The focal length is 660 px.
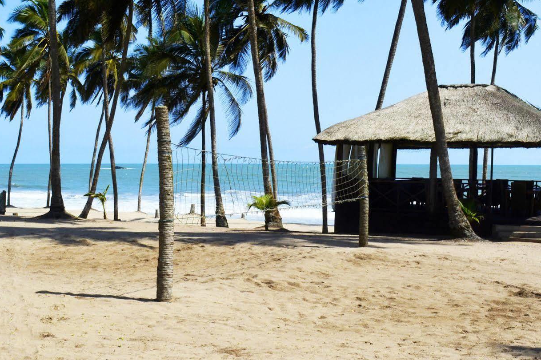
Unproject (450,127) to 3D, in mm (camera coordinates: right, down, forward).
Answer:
(3714, -1077, 13754)

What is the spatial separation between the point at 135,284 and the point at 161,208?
1.44 metres

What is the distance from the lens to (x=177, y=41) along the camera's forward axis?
20611 millimetres

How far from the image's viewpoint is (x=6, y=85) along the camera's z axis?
90.9ft

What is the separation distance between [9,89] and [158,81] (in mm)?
12043

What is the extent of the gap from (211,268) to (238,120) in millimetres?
13946

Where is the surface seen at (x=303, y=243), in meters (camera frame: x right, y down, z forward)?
(0.52, 1.02, 10.39)

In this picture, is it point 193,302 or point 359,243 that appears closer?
point 193,302

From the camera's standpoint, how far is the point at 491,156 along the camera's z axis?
19950 millimetres

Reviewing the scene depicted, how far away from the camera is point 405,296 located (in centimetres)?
722

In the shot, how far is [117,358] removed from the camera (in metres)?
4.67

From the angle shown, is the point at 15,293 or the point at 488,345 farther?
the point at 15,293

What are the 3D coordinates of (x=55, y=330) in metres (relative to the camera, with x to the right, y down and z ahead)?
(-1.81, 1.27, 5.39)

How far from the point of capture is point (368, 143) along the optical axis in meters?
14.4

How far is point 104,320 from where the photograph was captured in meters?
5.79

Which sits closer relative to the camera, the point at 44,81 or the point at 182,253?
the point at 182,253

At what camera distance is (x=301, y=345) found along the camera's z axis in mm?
5338

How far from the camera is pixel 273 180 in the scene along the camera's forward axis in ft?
55.0

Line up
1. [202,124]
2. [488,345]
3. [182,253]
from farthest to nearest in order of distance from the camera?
1. [202,124]
2. [182,253]
3. [488,345]

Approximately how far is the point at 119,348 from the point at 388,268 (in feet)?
14.5

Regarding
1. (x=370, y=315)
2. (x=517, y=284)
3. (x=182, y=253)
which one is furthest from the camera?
(x=182, y=253)

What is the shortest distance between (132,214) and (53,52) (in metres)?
15.8

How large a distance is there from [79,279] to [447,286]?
4421 mm
